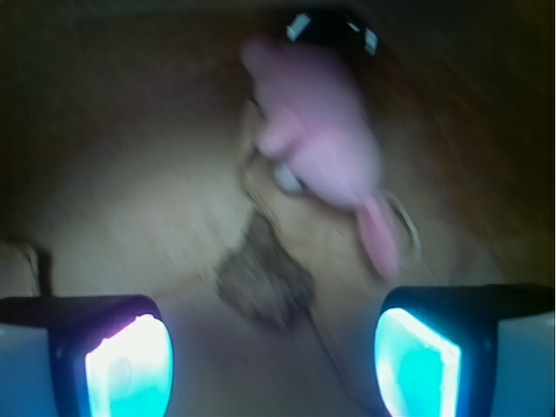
Query: Does the bunny at (327, 144) lie beyond 7.2 in of the camera? (Y/N)
Result: N
Query: At what distance from the camera does pixel (200, 307) appear?
Result: 4.9 in
Query: What's the depth to pixel (377, 197)?
Result: 4.1 in
Query: Camera distance of pixel (453, 227)?
Result: 4.6 in
Query: Along the viewing direction, how far away is pixel (199, 346)?
Result: 4.7 in
